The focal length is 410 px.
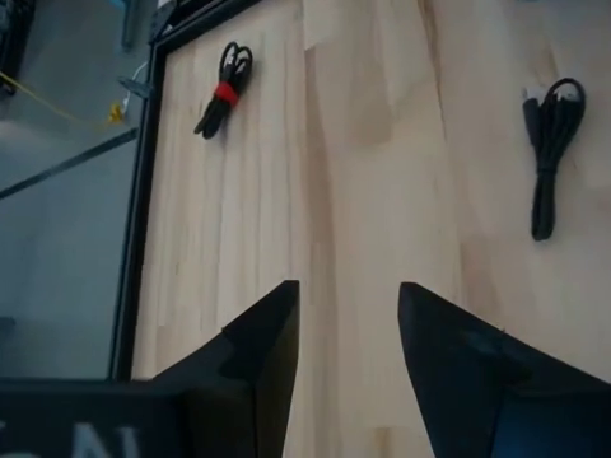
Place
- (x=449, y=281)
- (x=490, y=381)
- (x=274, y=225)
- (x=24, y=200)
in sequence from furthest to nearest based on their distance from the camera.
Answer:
(x=24, y=200) → (x=274, y=225) → (x=449, y=281) → (x=490, y=381)

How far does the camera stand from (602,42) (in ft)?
0.998

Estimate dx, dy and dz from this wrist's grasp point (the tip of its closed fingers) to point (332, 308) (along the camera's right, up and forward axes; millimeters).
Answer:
(11, -50, 256)

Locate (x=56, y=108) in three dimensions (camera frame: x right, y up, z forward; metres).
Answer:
(-1.724, 0.835, 2.895)

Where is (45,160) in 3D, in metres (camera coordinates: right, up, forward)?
(-1.724, 0.452, 2.768)

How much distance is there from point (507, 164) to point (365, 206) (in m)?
0.122

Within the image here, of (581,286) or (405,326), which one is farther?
(581,286)

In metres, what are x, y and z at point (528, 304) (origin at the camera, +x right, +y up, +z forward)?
(0.157, -0.053, 0.282)

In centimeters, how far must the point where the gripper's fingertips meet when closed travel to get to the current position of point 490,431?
5.1

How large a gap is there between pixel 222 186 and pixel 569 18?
1.218ft

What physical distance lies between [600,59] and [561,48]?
0.029 metres

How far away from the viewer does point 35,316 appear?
2.290 metres

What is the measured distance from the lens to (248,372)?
6.1cm

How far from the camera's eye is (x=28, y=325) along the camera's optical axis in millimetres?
2296

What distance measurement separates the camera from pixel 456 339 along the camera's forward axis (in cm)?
7.2

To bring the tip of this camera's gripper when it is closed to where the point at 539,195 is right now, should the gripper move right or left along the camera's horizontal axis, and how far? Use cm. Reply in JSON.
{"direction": "right", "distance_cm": 15.3}

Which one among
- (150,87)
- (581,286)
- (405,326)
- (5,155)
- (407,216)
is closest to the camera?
(405,326)

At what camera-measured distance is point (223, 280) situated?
0.444 meters

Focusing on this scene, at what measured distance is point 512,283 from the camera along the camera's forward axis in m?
0.292

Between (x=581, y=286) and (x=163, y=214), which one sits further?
(x=163, y=214)

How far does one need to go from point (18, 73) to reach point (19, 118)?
592 mm

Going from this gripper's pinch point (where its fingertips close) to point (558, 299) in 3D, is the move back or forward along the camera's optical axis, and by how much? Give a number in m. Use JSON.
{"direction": "forward", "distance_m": 0.165}

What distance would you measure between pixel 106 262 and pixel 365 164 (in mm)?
1992

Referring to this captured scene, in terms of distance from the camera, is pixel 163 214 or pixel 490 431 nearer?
pixel 490 431

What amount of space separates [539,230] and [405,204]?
109mm

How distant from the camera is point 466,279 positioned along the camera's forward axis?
31.0cm

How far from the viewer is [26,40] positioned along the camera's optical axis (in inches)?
141.96
